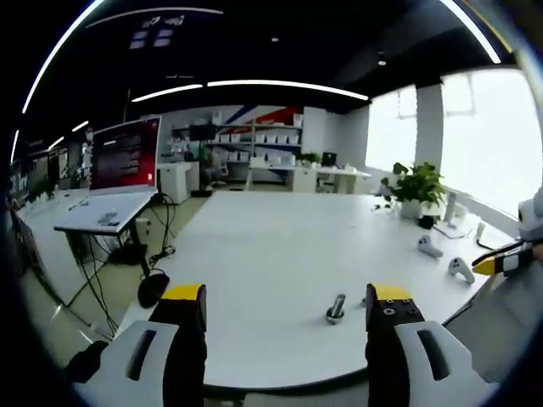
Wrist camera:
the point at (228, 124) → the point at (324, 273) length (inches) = 216.0
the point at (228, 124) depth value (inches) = 192.9
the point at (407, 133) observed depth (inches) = 96.7
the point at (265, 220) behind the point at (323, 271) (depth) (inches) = 13.0
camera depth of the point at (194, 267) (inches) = 16.9
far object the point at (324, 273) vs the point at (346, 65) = point at (346, 65)
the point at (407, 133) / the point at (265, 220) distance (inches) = 124.4
